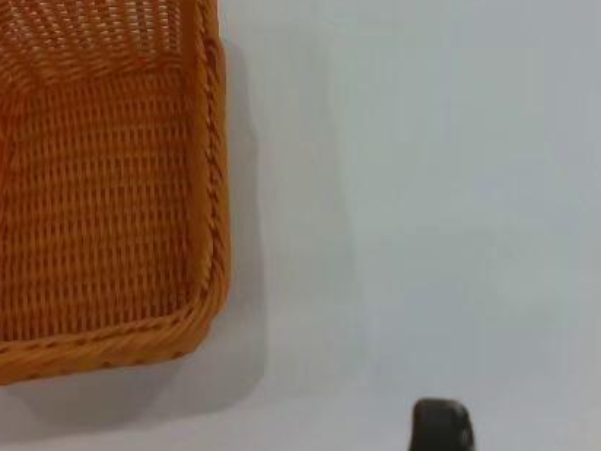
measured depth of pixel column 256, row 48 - 641 millimetres
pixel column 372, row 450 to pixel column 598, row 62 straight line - 311 millimetres
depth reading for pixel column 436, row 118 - 587 millimetres
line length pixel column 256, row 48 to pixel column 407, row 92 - 117 millimetres
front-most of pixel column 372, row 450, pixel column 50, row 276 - pixel column 372, row 450
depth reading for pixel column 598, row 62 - 598 millimetres
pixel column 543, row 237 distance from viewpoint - 529 millimetres
